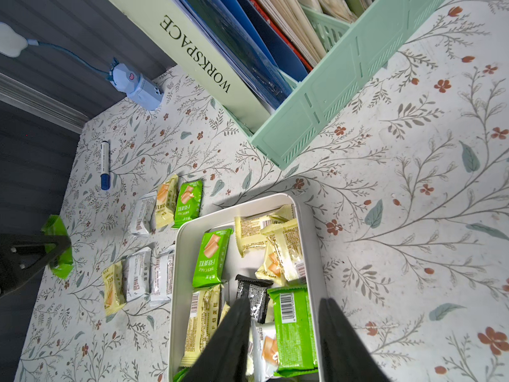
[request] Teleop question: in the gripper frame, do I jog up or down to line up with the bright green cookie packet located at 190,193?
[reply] Down
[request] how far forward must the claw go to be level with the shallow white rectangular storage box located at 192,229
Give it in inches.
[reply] 7.6 inches
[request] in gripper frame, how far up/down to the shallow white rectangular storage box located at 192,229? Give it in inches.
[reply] Down: 4.2 inches
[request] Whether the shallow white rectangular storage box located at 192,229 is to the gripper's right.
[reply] No
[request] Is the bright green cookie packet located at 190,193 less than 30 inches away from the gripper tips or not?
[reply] Yes
